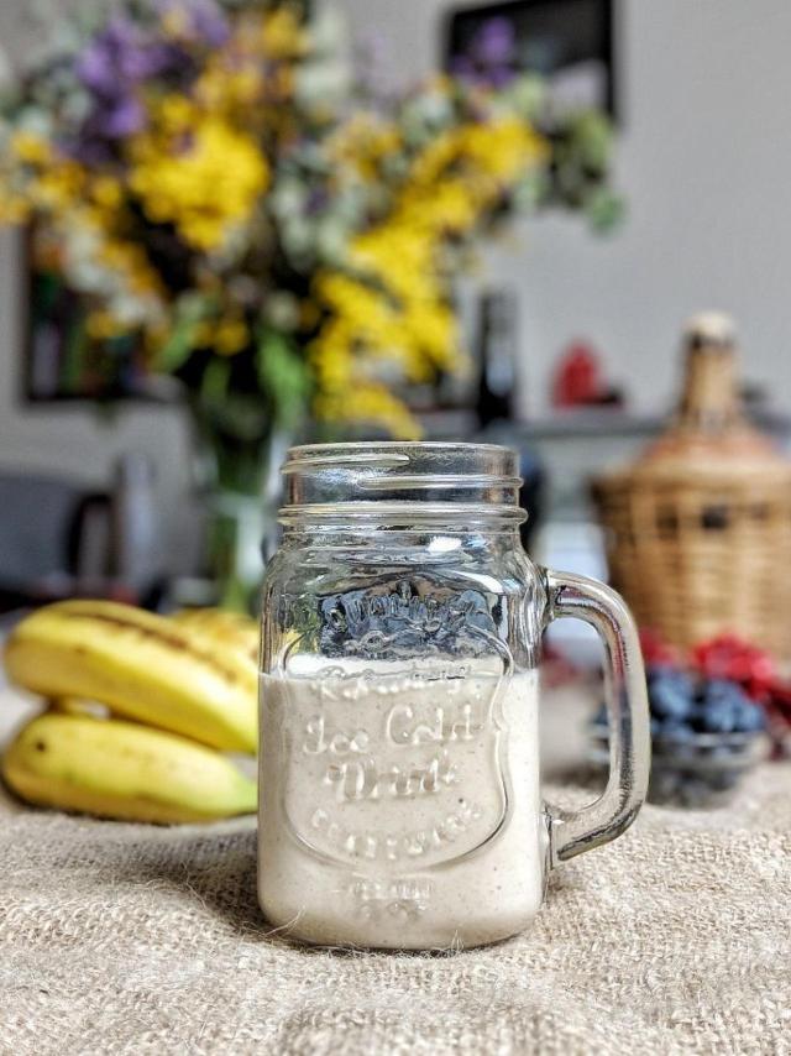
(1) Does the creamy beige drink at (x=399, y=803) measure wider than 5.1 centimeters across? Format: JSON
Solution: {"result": true}
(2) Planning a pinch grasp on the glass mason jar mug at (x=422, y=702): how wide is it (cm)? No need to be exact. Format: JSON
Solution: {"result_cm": 10}
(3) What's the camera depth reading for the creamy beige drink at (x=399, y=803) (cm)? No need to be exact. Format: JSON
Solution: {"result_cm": 46}
